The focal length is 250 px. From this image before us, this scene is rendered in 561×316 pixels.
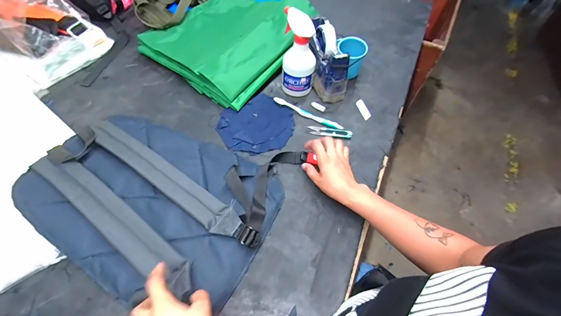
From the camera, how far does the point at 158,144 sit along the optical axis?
53.6 centimetres

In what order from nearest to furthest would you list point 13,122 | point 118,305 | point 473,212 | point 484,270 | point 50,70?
point 484,270
point 118,305
point 13,122
point 50,70
point 473,212

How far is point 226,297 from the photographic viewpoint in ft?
1.315

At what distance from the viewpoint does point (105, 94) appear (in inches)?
24.96

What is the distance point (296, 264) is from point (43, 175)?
18.60 inches

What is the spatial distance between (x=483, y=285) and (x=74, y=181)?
579 millimetres

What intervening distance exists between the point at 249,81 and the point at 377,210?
0.404 m

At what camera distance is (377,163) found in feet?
1.799

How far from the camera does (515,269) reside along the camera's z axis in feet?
0.645

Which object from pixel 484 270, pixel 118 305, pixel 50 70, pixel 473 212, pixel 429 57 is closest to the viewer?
pixel 484 270

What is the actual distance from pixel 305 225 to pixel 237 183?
0.149 m

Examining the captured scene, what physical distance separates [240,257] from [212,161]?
20.1 cm

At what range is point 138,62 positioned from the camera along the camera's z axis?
70.5 cm

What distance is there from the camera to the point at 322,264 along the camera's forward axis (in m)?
0.431

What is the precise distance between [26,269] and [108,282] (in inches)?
5.70

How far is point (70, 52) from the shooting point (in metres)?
0.664

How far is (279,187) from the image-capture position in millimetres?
509

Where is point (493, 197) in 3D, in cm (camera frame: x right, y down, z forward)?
(123.2, 22.7, 146.4)

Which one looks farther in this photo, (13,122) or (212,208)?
(13,122)

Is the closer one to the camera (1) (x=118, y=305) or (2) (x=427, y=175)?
(1) (x=118, y=305)

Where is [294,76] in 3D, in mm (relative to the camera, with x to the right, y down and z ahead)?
(33, -195, 608)

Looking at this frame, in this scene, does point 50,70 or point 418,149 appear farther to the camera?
point 418,149

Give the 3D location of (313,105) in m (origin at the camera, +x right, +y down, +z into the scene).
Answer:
(0.082, -0.131, 0.635)
